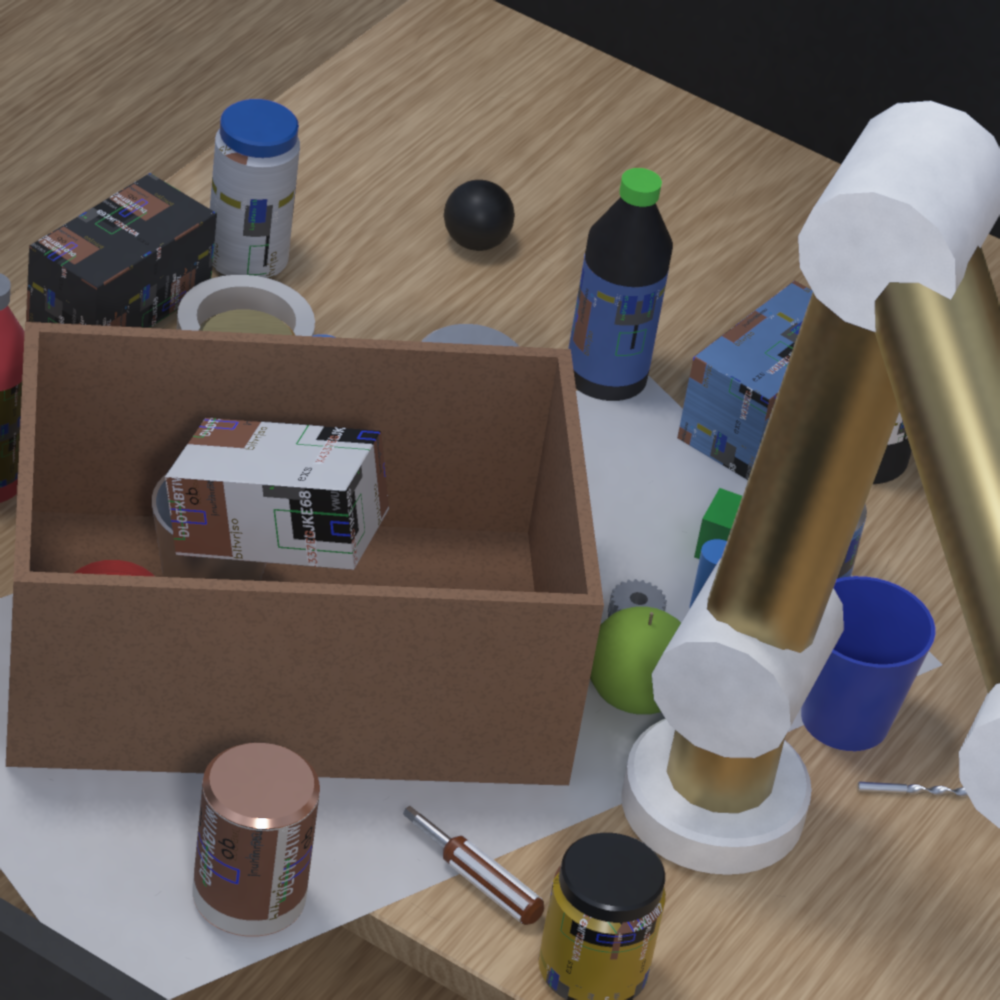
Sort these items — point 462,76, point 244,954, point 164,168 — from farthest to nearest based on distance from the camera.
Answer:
point 164,168, point 462,76, point 244,954

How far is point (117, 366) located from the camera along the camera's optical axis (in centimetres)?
249.4

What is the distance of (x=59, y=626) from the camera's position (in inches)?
90.99

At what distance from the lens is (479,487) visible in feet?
8.51

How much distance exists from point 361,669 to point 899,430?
537mm

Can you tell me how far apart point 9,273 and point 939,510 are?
6.168 feet

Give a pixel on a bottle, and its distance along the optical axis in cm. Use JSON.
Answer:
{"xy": [621, 292], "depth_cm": 268.4}

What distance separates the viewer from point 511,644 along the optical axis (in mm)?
2350

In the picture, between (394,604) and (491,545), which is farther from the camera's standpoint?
(491,545)

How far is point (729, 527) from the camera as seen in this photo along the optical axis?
2.60 metres

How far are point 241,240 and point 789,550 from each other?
0.70 m

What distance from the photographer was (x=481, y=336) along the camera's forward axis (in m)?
2.74

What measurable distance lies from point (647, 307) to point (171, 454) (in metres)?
0.39

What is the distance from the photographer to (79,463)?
255.1cm

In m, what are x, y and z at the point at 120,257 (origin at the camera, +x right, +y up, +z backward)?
(-0.284, 0.181, -2.691)

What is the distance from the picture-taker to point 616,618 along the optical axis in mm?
2480

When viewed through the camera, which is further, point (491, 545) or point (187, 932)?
point (491, 545)

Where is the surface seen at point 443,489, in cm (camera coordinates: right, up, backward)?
(-4.1, 0.8, -259.2)
